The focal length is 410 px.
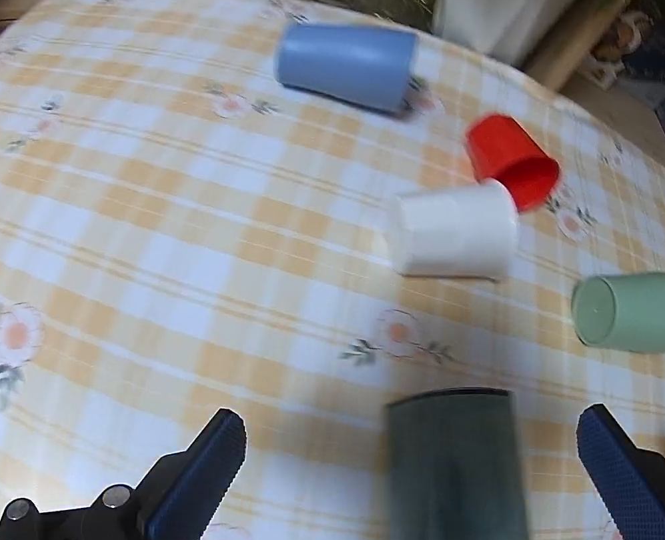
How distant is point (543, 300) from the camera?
0.278 meters

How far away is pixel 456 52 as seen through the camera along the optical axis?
16.12 inches

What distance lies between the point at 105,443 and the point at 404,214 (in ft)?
0.690

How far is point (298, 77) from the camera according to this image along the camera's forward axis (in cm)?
30.6

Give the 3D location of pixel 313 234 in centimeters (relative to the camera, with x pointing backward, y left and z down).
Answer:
(-26.5, 1.2, -2.3)

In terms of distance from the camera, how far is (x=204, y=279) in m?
0.236

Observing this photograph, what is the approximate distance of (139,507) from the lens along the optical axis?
0.226 feet

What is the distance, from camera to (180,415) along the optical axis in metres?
0.198

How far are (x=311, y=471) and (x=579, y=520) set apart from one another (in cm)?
18.5

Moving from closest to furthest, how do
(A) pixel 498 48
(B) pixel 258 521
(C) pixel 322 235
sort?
(B) pixel 258 521 → (C) pixel 322 235 → (A) pixel 498 48

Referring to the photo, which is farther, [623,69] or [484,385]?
[623,69]

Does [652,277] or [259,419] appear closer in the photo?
[259,419]

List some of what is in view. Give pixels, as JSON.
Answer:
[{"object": "dark grey translucent cup", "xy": [455, 489]}]

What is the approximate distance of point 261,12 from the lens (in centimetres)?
38.4

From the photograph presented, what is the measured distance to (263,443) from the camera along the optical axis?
0.200 metres

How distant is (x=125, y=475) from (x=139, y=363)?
0.062 m

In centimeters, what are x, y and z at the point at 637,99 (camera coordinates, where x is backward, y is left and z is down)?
(-59.2, -57.7, -35.3)

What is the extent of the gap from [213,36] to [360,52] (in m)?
0.170
